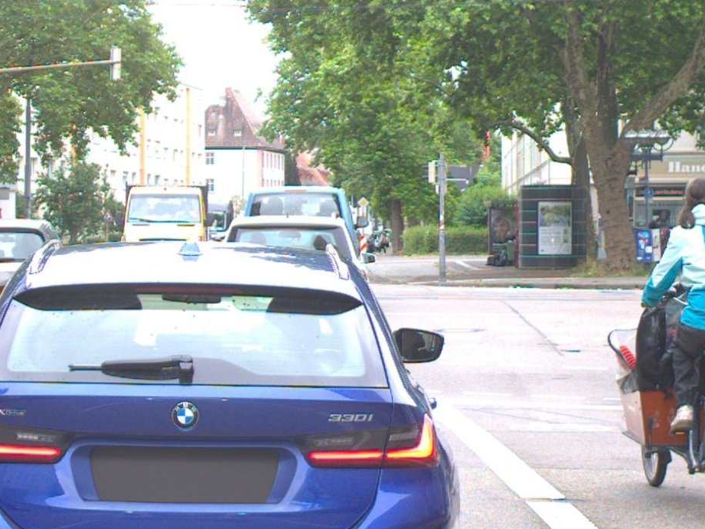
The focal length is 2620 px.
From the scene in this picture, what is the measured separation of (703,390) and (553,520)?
3.59 ft

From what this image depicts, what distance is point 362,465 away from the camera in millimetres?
7784

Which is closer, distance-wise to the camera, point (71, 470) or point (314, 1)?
point (71, 470)

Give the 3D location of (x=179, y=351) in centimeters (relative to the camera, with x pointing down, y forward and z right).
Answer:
(29, 872, -58)

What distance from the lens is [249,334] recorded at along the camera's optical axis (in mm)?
7797

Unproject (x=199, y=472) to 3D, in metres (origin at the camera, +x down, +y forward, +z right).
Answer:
(0.62, 7.88, -0.46)

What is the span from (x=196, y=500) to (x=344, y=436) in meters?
0.49

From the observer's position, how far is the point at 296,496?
7.84 metres

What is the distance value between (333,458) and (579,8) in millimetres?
59502

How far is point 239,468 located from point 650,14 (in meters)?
61.4

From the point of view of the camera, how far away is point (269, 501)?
779 cm

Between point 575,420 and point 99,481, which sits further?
point 575,420

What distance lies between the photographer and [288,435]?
7.78 meters

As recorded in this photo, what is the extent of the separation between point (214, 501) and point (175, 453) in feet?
0.64

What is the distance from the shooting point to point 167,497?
25.5 feet

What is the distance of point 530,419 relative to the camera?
842 inches

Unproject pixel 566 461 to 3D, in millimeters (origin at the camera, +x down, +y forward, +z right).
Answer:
(1285, 17277, 1410)

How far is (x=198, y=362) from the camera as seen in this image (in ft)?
25.9

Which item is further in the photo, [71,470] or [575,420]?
[575,420]

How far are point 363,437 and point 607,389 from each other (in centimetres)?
1807

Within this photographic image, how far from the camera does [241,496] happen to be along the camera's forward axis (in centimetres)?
779

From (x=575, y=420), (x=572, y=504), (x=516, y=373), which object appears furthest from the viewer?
(x=516, y=373)

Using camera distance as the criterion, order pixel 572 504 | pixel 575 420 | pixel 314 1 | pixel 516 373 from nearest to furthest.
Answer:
pixel 572 504 < pixel 575 420 < pixel 516 373 < pixel 314 1
